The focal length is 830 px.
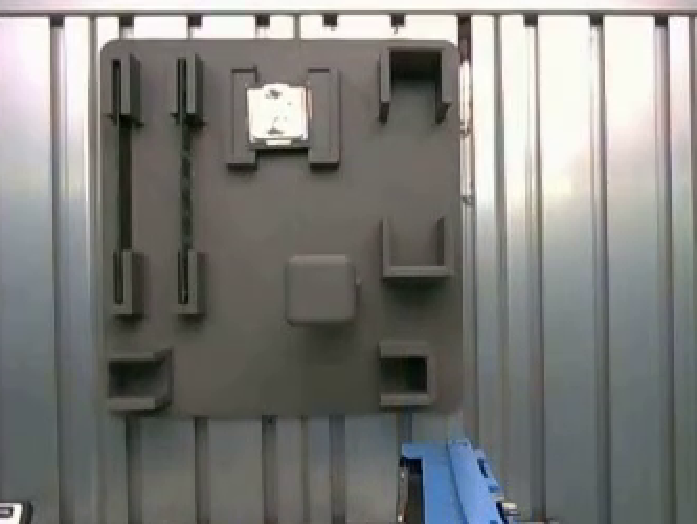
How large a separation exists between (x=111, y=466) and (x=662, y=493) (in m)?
0.329

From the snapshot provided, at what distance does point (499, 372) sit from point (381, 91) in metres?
0.177

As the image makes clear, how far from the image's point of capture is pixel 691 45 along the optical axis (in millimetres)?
497

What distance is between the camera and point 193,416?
0.483 m

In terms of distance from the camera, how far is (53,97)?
1.653 feet

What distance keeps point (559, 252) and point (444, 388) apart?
4.21 inches

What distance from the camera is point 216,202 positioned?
486 millimetres

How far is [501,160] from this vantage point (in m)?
0.496

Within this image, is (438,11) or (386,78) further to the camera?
(438,11)

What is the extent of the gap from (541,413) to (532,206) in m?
0.125

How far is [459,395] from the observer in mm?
483

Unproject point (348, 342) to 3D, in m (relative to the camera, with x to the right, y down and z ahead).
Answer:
(0.001, 0.047, 0.482)

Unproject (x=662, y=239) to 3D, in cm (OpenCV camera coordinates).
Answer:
(19.1, -1.4, 49.1)

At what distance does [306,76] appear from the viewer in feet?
1.591

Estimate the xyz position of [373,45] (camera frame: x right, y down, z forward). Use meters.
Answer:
(0.015, -0.126, 0.490)

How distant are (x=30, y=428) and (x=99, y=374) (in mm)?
52

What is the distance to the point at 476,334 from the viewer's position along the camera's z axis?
0.489 meters

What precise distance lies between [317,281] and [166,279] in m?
0.165

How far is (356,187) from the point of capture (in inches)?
19.09

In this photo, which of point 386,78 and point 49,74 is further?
point 49,74
